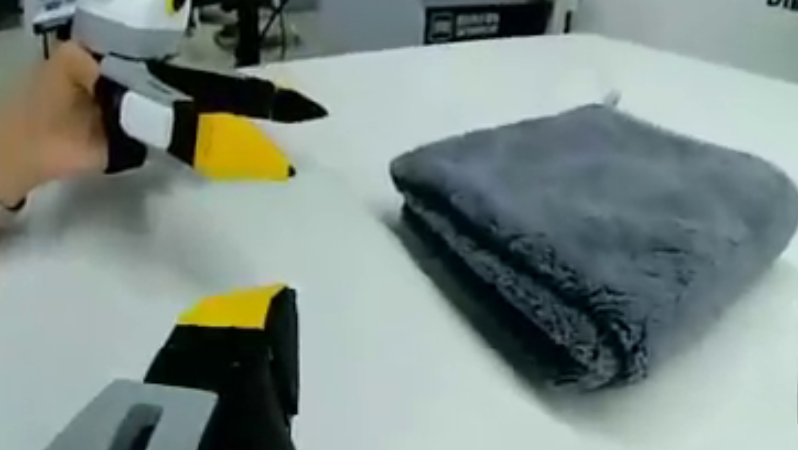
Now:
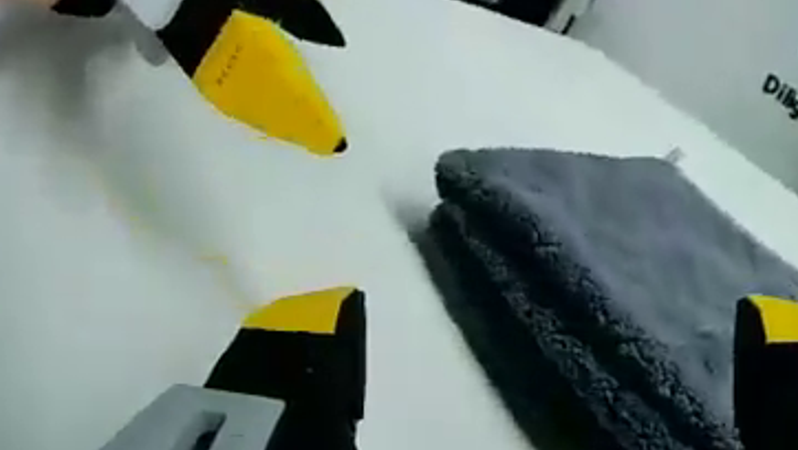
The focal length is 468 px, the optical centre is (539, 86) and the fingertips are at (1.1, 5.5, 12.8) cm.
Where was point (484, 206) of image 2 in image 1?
[418, 183]
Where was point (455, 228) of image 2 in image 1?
[409, 207]
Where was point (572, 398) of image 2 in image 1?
[503, 301]
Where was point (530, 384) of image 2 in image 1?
[482, 303]
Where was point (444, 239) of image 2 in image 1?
[410, 219]
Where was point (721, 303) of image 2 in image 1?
[621, 195]
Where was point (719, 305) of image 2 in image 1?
[618, 197]
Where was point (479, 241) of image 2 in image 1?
[423, 208]
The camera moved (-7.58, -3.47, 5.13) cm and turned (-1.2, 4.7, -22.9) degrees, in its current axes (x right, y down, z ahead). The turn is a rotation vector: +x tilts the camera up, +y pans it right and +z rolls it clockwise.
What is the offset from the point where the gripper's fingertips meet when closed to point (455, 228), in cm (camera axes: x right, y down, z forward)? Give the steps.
Match in image 1: (409, 207)
Lens distortion: small
Corrected for the turn = (409, 207) rotated by (1.2, -4.7, 22.9) degrees = (332, 131)
Disparity in x = 332 - 455 = -123 px
Pixels from centre = 332 - 539 = -207 px
Depth = (focal length * move right - pixels from centre * move ahead) / disparity = (468 * (-7.58) - (-207) * 5.13) / (-123) = (-3547.44 - (-1061.91)) / (-123) = -2485.53 / (-123) = 20.2 cm
Right of the camera ~ -3.8 cm
Down from the camera ~ 6.4 cm
From the fingertips = (right, down, depth) - fingertips = (-3.8, 6.4, 20.2) - (1.1, 5.5, 12.8) = (-4.9, 0.9, 7.4) cm
Between the fingers? no
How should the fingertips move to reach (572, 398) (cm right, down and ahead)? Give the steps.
Match in image 1: (503, 301)
Lens distortion: too large to triangulate
Depth ~ 13.8 cm
Right of the camera ~ 1.1 cm
Down from the camera ~ 10.9 cm
From the fingertips = (right, down, depth) - fingertips = (1.1, 10.9, 13.8) - (1.1, 5.5, 12.8) = (0.0, 5.4, 1.0) cm
Between the fingers? no
